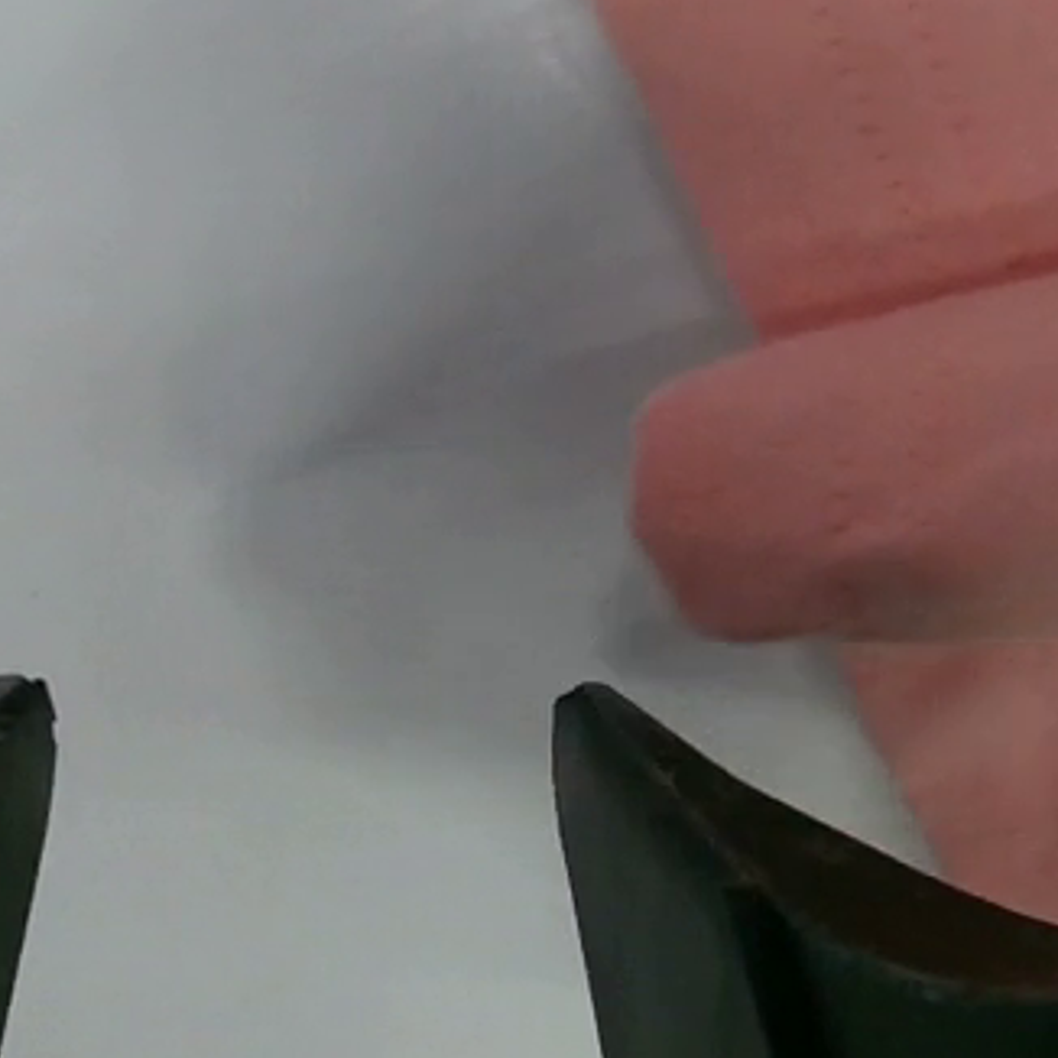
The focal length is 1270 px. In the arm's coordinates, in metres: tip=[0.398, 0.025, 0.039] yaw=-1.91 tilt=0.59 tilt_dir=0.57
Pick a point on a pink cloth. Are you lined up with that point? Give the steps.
Pink cloth: at (997, 50)
Going straight down, the gripper lands at: (384, 600)
Offset right in the picture ≈ 0.057 m
Offset up in the picture ≈ 0.072 m
Picture right, in the arm's axes = (cos(yaw), sin(yaw)) = (cos(-1.91), sin(-1.91)) = (-0.333, -0.943)
Picture up, in the arm's axes = (-sin(yaw), cos(yaw)) = (0.943, -0.333)
Move = offset right × picture right + offset up × picture up = 0.057 × (-0.333, -0.943) + 0.072 × (0.943, -0.333) = (0.049, -0.078) m
New position = tip + move = (0.398, 0.025) + (0.049, -0.078) = (0.447, -0.053) m
Length of the move = √(0.049² + (-0.078)²) = 0.092 m
Lined up (within 0.02 m)? 0.092 ≥ 0.02, so no
